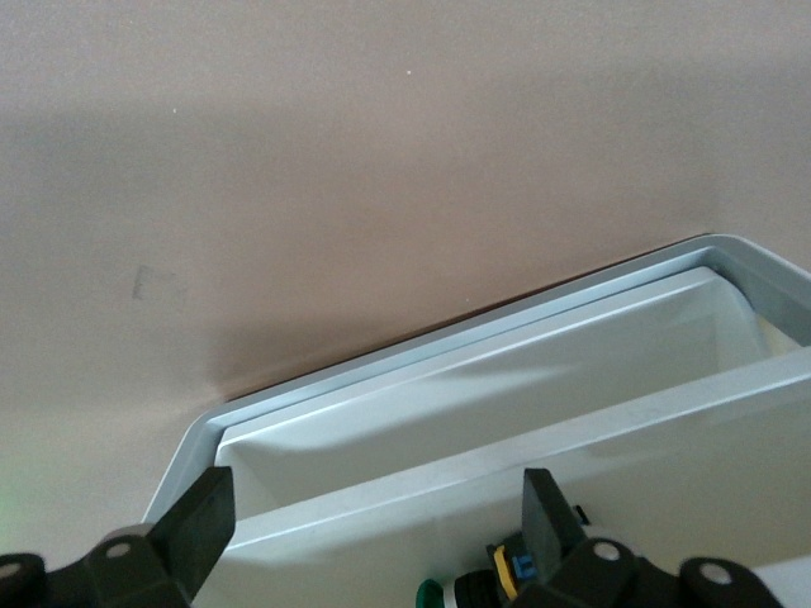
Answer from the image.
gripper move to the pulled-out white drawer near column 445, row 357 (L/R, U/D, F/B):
right: 27 mm, up: 33 mm, forward: 72 mm
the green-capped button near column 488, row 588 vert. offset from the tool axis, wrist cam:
down: 49 mm
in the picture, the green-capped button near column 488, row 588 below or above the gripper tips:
below
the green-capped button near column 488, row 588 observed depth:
190 mm
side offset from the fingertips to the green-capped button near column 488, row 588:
right: 41 mm
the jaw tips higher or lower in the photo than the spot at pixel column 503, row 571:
higher
